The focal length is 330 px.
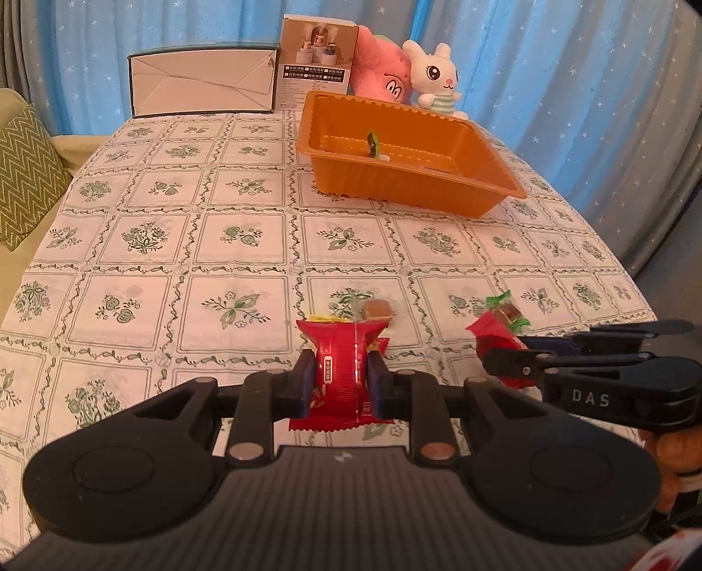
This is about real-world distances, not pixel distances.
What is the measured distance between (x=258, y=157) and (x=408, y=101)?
372 millimetres

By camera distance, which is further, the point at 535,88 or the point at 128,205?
the point at 535,88

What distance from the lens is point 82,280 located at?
0.229 m

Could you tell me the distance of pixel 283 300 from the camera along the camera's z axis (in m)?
0.260

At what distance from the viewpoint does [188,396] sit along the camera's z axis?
8.2 cm

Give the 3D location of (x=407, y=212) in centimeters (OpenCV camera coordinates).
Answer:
(7.6, -7.6, 37.5)

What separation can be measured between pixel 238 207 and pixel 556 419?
0.335 m

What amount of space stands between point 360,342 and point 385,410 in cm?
5.6

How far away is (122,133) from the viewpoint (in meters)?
0.425

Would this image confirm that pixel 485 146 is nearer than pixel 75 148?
Yes

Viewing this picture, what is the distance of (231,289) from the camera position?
10.16 inches

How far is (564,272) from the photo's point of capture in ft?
1.173

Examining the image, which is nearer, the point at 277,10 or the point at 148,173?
the point at 148,173

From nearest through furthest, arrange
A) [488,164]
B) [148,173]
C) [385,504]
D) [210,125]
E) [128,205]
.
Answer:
[385,504]
[128,205]
[148,173]
[488,164]
[210,125]

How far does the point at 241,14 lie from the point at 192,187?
0.696 m

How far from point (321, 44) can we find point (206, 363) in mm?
544

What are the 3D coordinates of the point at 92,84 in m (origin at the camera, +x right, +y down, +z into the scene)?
(-0.876, -0.677, 0.736)

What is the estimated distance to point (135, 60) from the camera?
39.2 centimetres

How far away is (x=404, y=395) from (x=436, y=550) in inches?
2.40

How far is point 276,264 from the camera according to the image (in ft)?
0.937

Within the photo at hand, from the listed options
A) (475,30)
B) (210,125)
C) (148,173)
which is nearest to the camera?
(148,173)

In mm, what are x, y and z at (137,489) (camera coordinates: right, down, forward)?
(-38, 39, 42)

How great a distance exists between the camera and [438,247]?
0.340 m
